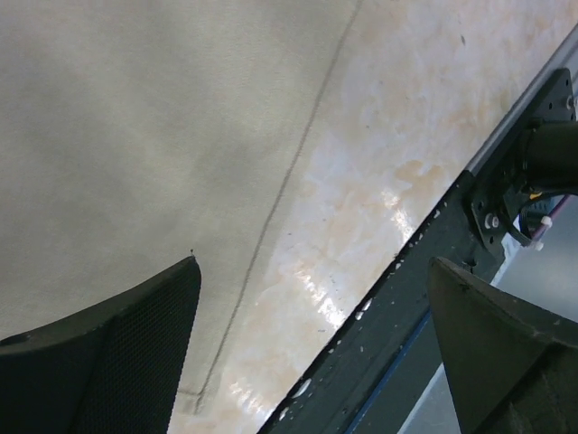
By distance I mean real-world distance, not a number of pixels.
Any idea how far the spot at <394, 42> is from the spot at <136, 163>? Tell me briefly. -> About 6.6 in, straight-line.
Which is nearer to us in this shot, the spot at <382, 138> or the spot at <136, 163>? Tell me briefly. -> The spot at <136, 163>.
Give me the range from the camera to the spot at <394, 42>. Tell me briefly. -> Roughly 9.2 in.
